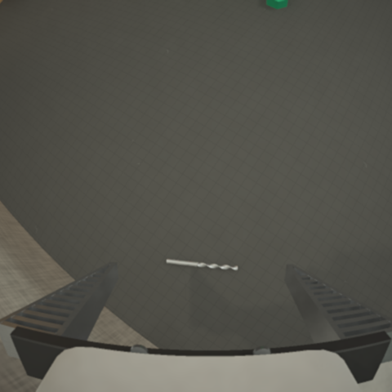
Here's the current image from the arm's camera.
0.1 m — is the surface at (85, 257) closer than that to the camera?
no
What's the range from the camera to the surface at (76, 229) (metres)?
approx. 0.258 m
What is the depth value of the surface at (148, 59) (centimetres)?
approx. 28.5 cm
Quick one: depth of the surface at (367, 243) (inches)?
approx. 8.8 in
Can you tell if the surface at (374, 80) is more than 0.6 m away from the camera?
no
